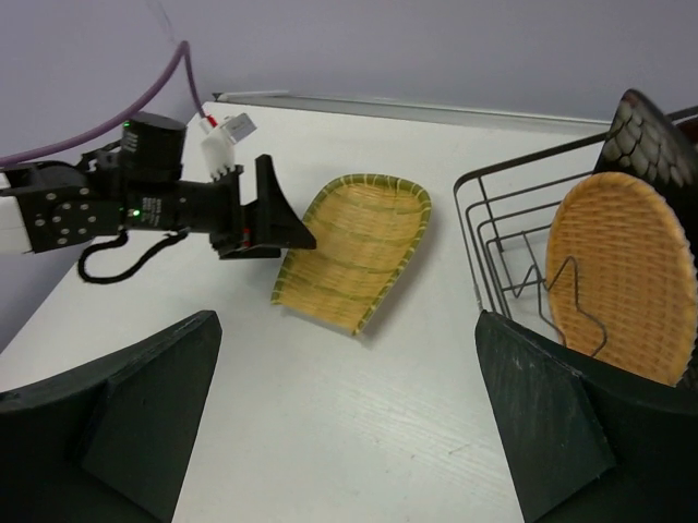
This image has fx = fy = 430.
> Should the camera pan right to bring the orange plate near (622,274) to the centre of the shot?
yes
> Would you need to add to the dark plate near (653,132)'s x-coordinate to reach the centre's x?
no
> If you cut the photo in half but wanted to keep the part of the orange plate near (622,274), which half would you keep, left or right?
right
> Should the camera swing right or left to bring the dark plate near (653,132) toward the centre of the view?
right
